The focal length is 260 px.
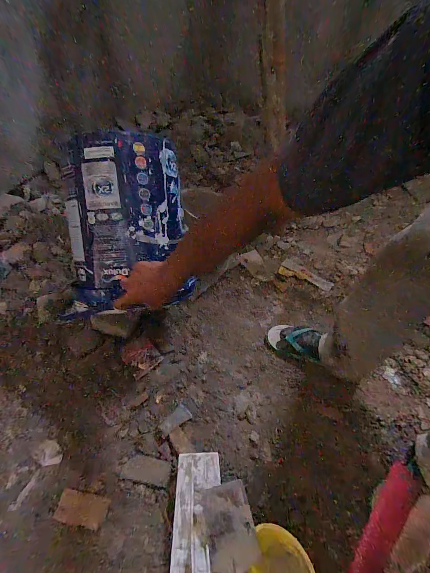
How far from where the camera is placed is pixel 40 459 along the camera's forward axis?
0.58 meters

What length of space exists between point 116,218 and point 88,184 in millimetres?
93

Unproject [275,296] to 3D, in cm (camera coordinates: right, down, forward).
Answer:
(22.0, 3.8, 95.1)

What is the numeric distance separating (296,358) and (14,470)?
740 millimetres

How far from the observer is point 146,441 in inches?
24.10

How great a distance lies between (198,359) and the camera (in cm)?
77.6

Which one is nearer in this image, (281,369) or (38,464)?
(38,464)

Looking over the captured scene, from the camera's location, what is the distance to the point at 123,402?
2.199 feet

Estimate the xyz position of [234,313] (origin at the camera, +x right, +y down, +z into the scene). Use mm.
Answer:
(68, 93, 904)

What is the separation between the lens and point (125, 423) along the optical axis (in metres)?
0.64

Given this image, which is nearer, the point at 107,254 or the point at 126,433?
the point at 107,254

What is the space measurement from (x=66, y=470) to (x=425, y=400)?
3.044 ft

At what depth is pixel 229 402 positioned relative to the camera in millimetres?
707

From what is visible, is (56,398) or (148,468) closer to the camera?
(148,468)

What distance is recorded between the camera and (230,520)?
0.51 metres

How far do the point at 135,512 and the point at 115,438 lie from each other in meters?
0.15

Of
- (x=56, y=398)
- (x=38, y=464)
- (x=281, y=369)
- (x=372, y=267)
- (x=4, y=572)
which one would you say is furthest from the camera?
(x=372, y=267)

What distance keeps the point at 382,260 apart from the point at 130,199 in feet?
3.12

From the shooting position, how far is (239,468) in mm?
589

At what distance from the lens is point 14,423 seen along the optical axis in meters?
0.62

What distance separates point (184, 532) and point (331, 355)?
1.872ft

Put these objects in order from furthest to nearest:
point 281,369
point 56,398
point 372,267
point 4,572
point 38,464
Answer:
point 372,267 > point 281,369 > point 56,398 > point 38,464 > point 4,572

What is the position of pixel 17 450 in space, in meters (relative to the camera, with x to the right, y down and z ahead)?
(-0.446, 0.371, 0.586)
